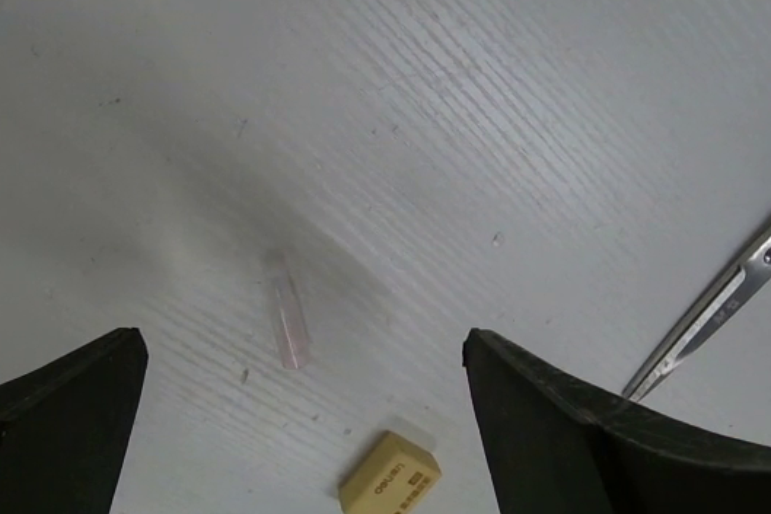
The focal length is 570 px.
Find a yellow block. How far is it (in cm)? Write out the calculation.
Position in the image: (395, 476)
Edges: (362, 462), (413, 506)
Span in the image = √((413 - 362)² + (506 - 462)²) = 67 px
Physical span ≈ 2.4 cm
Distance = focal length × physical span / span in the image = 570 × 2.4 / 67 = 20.4 cm
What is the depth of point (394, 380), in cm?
19.7
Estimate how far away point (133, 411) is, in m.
0.144
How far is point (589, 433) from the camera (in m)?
0.082
